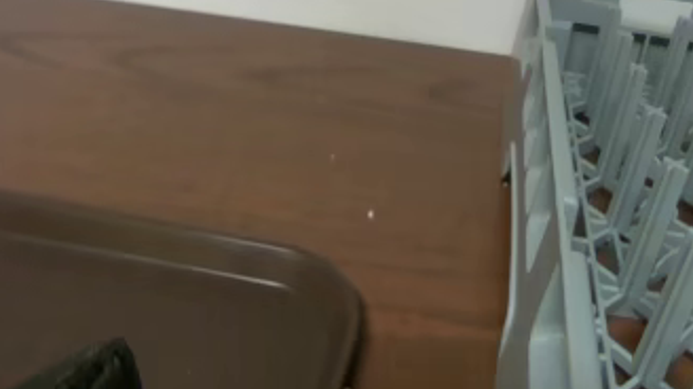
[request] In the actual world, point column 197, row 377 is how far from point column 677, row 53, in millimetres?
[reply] 407 mm
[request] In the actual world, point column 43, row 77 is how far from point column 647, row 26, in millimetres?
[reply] 448 mm
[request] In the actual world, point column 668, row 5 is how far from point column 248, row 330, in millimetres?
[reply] 407 mm
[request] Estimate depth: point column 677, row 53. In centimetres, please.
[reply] 48.9 cm from the camera.
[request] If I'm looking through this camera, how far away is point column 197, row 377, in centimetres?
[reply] Approximately 30.3 cm.
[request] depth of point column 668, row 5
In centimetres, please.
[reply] I'd estimate 50.5 cm.
